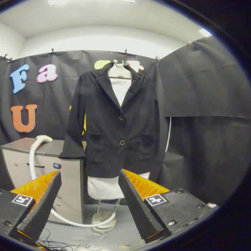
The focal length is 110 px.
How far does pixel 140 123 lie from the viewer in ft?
1.841

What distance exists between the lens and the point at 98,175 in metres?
0.459

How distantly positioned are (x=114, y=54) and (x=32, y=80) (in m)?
0.921

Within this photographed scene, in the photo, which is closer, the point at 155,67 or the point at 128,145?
the point at 128,145

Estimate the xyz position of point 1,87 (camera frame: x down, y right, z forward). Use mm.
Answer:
(-475, -1177, 526)

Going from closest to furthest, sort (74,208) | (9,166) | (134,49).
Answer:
(9,166)
(74,208)
(134,49)

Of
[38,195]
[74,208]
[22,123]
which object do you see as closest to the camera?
[38,195]

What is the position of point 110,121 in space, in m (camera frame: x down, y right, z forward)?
(-0.022, -0.067, 0.515)

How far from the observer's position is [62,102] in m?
0.847

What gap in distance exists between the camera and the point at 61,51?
2.548 feet

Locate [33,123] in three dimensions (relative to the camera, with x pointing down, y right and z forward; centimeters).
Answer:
(-2.7, -80.1, 75.9)

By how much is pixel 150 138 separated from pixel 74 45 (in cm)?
126.7

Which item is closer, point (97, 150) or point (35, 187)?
point (35, 187)

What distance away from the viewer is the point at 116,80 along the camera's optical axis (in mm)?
560

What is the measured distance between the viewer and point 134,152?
21.28 inches

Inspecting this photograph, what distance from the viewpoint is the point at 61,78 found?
0.822 metres

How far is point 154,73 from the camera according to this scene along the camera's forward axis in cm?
120.7

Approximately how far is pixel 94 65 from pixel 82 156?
95.1cm

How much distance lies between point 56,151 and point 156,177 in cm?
108.4

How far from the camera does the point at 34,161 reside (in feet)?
1.364

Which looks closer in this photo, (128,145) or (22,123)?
(128,145)

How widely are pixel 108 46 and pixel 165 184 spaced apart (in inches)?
72.60

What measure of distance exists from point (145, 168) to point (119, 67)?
64.9cm
